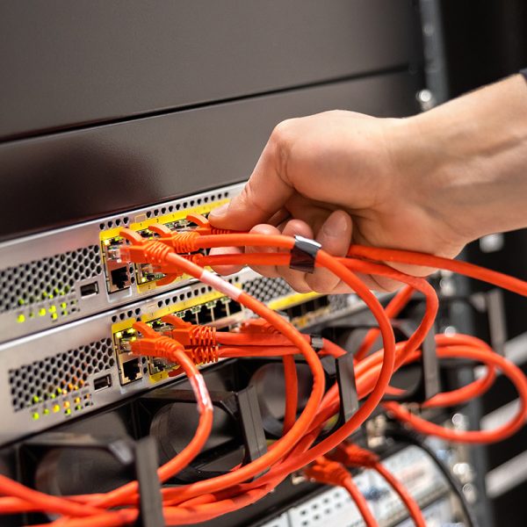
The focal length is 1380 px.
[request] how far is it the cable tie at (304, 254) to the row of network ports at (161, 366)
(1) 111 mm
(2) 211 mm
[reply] 1
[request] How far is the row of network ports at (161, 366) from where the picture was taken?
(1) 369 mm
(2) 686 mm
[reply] 2
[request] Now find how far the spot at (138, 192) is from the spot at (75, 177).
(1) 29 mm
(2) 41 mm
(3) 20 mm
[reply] 2
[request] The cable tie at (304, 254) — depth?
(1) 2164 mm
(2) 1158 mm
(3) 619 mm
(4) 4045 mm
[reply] 3
